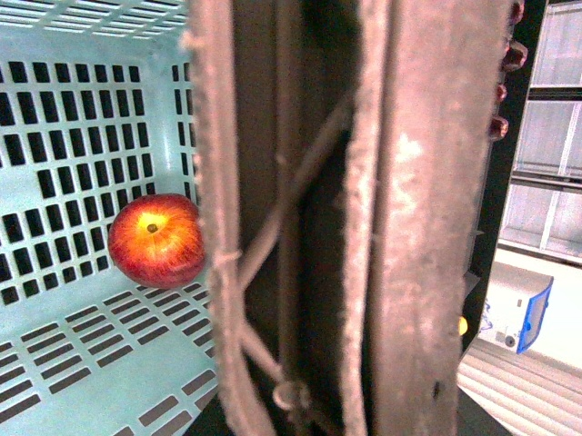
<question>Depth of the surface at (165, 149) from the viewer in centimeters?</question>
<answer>33.1 centimetres</answer>
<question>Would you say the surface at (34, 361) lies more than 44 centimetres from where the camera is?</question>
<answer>No</answer>
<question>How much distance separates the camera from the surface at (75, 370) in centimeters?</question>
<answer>25.1 centimetres</answer>
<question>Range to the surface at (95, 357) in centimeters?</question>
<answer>26.3 centimetres</answer>
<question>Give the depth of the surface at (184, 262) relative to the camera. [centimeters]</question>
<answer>27.3 centimetres</answer>
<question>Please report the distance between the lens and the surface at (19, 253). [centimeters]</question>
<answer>26.6 centimetres</answer>
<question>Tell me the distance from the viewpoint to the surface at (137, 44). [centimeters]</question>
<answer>29.0 centimetres</answer>
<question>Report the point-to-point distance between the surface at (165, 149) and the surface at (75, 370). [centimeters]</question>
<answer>19.1 centimetres</answer>
